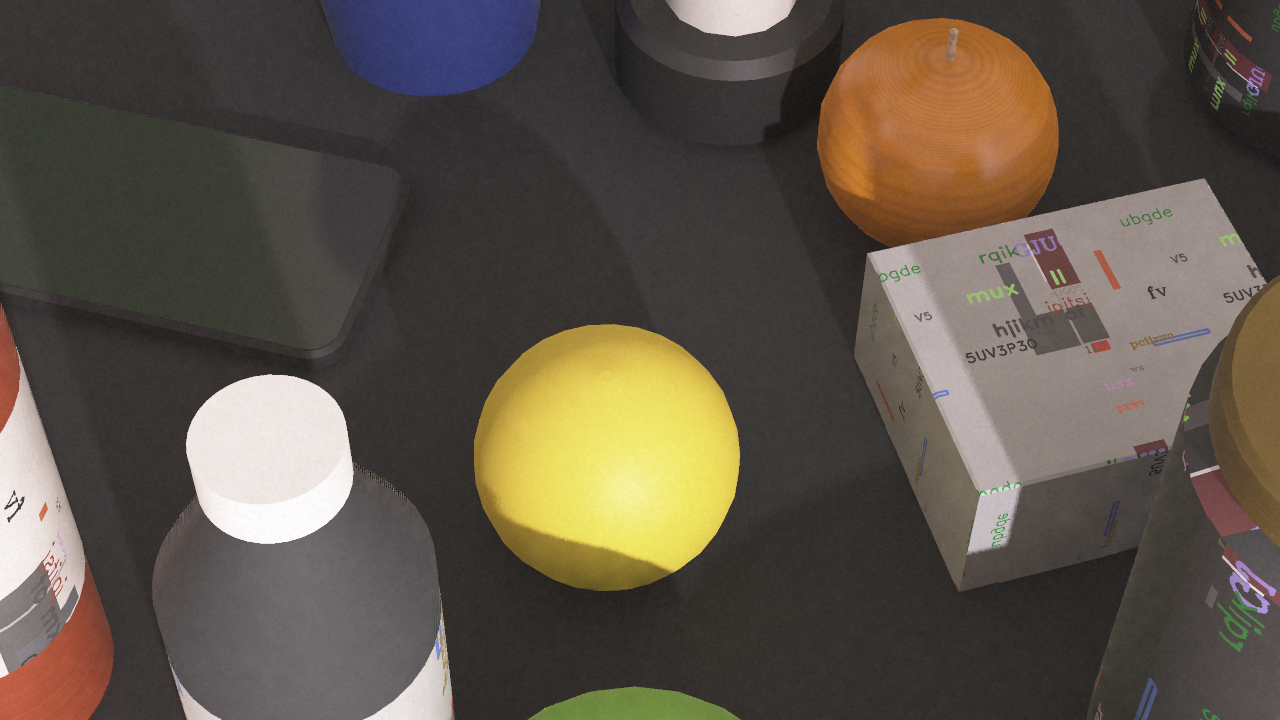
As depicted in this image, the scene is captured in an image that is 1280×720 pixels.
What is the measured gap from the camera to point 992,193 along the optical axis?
625 millimetres

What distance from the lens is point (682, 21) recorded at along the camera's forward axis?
2.208 feet

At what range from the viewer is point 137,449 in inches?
24.46

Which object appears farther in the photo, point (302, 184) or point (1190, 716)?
point (302, 184)

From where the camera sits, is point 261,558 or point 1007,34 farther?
point 1007,34

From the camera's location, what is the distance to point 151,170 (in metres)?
0.672

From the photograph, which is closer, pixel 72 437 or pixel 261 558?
pixel 261 558

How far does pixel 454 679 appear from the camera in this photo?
57.9cm

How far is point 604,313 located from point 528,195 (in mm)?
50

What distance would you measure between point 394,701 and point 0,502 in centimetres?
9.8

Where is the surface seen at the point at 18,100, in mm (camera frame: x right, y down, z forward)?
(-185, -77, 689)

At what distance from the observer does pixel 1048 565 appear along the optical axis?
0.597 metres

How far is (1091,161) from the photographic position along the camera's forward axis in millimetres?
688

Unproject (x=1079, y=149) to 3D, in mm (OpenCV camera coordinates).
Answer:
(131, -63, 691)

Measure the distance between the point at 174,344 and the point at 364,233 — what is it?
62 mm

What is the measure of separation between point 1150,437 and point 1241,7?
0.509 ft

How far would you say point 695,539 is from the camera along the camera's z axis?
564 mm
